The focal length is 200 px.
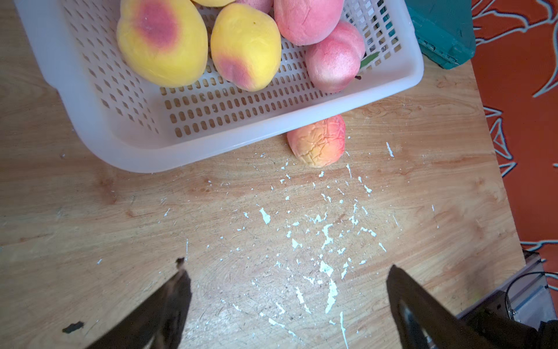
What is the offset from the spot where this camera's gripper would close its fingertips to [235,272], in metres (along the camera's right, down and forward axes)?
(-0.054, 0.061, 0.131)

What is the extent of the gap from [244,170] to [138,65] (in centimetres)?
14.1

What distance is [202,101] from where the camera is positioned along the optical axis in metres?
0.24

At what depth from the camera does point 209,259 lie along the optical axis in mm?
218

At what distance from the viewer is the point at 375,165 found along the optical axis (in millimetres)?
333

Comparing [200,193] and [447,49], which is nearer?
[200,193]

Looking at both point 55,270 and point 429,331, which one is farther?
point 55,270

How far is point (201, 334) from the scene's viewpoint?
0.20 metres

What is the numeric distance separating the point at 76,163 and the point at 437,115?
596mm

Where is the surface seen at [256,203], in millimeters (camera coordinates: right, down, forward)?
(-32, 41, 248)

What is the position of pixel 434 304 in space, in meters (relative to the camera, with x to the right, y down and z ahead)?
(0.054, 0.045, 0.069)

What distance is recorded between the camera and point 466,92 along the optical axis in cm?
48.9

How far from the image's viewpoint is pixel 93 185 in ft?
0.62

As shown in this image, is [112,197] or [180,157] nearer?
[180,157]

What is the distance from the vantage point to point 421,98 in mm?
413

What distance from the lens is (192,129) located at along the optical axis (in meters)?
0.23

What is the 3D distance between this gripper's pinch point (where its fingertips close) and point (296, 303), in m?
0.19

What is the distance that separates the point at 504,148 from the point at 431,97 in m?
0.32

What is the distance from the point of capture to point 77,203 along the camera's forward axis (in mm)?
184

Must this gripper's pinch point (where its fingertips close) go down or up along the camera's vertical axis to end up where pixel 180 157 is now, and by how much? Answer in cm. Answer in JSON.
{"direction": "up", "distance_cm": 5.8}

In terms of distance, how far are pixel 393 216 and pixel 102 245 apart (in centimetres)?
38.8

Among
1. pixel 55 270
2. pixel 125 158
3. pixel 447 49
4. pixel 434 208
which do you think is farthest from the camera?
pixel 447 49

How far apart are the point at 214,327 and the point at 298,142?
213 millimetres

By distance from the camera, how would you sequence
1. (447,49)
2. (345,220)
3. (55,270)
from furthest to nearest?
1. (447,49)
2. (345,220)
3. (55,270)

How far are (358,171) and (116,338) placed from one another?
315 mm

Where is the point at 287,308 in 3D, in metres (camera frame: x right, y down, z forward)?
(0.007, 0.162, 0.242)

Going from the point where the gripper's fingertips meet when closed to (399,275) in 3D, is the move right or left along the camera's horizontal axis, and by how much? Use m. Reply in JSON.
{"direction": "right", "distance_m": 0.050}
